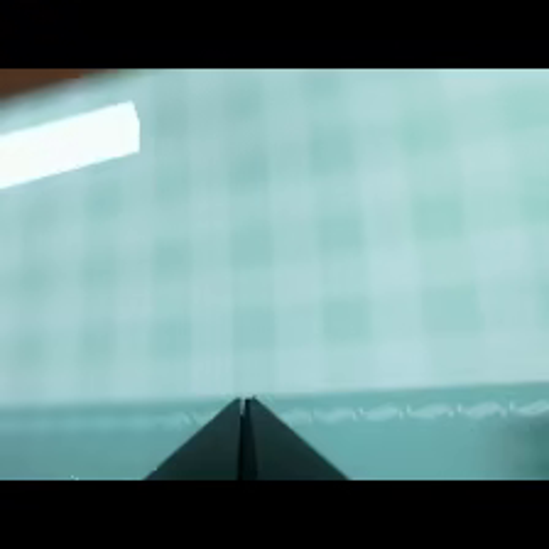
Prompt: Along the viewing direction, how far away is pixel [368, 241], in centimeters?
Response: 47.5 cm

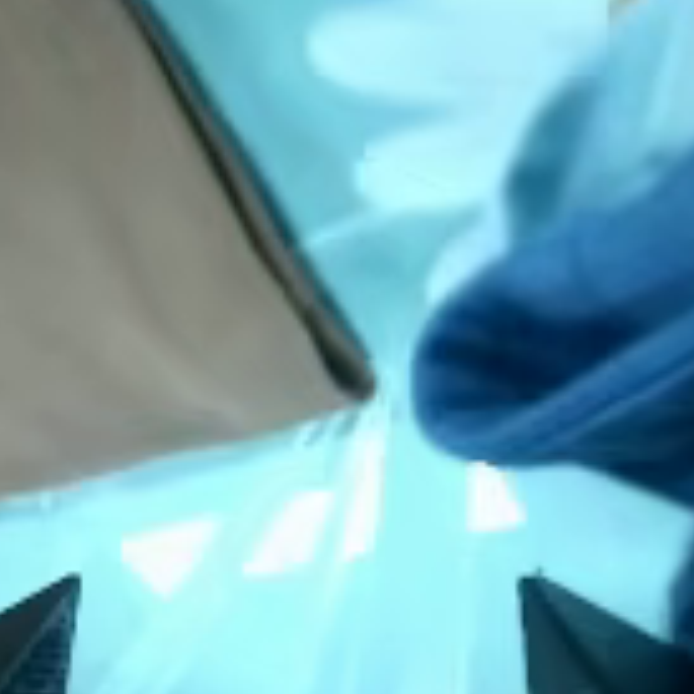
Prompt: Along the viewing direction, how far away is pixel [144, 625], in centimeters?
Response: 28.8 cm

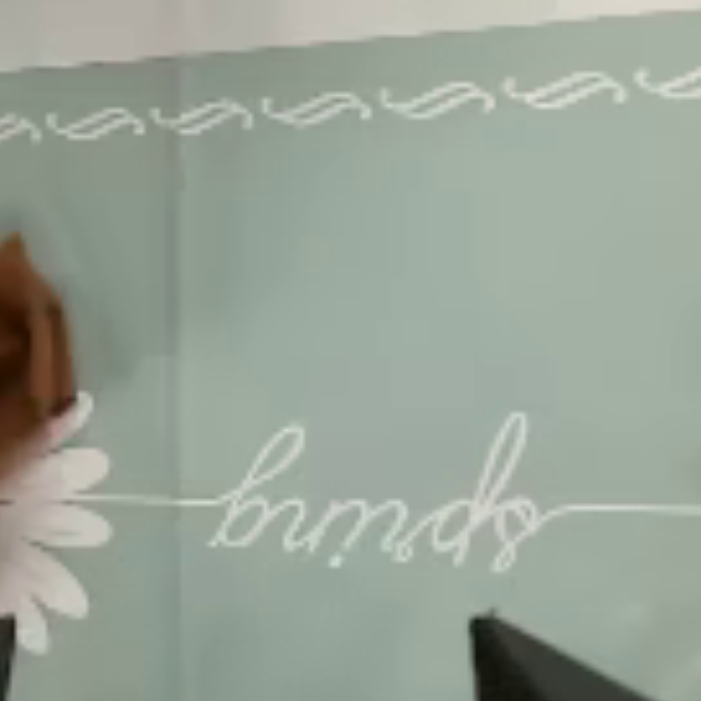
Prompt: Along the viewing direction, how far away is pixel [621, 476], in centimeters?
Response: 33.7 cm

